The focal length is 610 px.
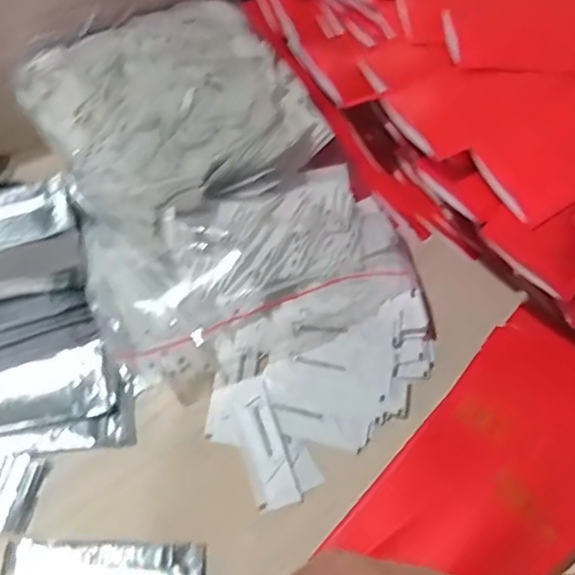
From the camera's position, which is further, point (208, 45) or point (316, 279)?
point (208, 45)

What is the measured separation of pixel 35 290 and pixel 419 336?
0.980 ft

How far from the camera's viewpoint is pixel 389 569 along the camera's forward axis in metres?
0.334

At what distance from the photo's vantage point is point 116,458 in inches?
16.84

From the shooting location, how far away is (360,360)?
466 mm

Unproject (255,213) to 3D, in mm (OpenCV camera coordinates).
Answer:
(-25, -59, 488)

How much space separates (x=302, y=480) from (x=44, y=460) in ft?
0.583

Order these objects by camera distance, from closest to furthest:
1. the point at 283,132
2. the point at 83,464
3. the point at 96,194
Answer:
1. the point at 83,464
2. the point at 96,194
3. the point at 283,132

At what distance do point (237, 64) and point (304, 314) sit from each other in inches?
9.09

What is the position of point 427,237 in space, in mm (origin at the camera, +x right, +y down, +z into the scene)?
(126, -45, 558)

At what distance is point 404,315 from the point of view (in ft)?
1.570

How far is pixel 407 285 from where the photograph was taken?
49.3cm

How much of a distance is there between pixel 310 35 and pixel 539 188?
24.8 cm

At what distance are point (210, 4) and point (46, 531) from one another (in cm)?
46.5

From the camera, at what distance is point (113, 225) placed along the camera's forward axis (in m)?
0.464

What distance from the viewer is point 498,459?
16.50 inches

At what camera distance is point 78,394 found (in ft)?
1.412

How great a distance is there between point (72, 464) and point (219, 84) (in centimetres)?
32.5

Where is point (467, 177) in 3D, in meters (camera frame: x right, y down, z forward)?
(0.131, -0.080, 0.448)

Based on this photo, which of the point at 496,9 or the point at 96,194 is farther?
the point at 496,9

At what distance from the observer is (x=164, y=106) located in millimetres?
498

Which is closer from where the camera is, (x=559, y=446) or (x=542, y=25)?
(x=559, y=446)

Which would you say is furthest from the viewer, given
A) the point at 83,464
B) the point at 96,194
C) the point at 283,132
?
the point at 283,132
